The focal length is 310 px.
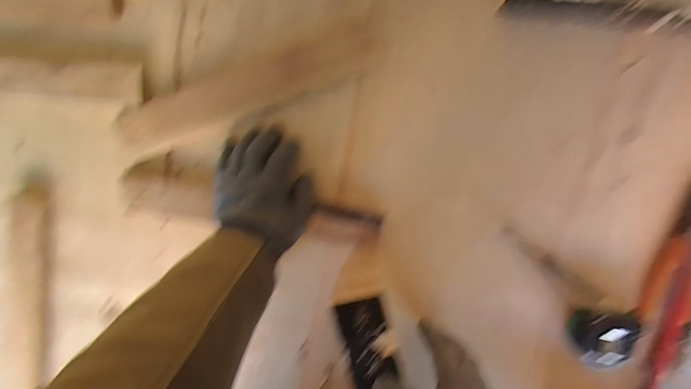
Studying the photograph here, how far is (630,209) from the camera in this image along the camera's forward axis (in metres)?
0.38

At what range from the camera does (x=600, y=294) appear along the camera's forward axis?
1.266 feet

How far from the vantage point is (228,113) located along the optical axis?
39.1 cm

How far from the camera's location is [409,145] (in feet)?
1.27

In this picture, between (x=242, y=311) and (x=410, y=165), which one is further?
(x=410, y=165)

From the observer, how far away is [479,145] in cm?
38.7

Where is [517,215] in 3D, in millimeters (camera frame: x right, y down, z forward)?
(216, 26, 384)

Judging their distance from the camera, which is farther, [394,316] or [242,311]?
[394,316]

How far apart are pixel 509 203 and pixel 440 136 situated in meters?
0.12

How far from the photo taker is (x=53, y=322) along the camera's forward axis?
0.45 metres

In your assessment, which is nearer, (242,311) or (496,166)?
(242,311)

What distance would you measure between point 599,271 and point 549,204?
4.22 inches

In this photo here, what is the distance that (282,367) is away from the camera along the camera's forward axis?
1.426ft

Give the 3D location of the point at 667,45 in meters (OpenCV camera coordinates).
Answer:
(0.346, -0.161, 0.329)

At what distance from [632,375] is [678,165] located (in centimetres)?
26.6

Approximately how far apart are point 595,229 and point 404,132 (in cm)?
26.8

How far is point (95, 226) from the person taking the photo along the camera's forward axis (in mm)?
430

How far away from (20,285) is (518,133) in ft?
2.25

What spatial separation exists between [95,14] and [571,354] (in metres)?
0.74

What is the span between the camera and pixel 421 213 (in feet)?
1.30

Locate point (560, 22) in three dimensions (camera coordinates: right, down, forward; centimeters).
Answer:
(23.5, -18.8, 33.5)
